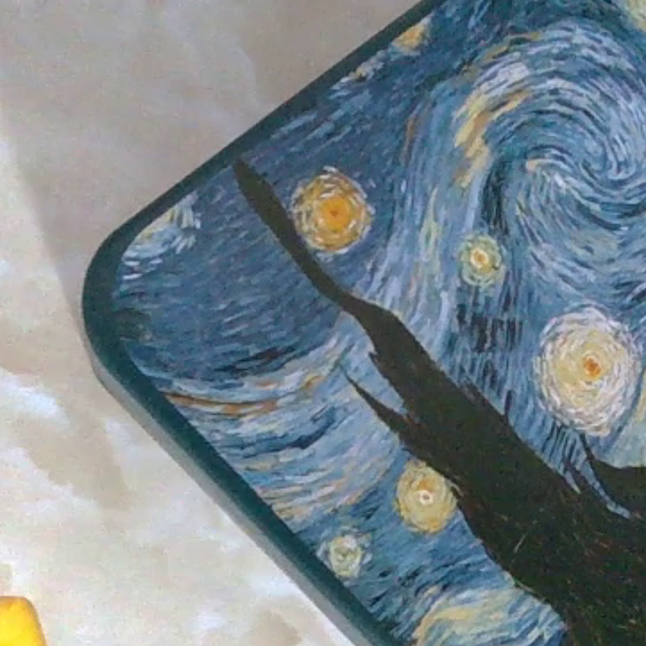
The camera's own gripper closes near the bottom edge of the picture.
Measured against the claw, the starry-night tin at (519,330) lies right.
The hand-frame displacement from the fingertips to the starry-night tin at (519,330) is 2.2 cm to the right, 2.6 cm up and 4.6 cm forward.
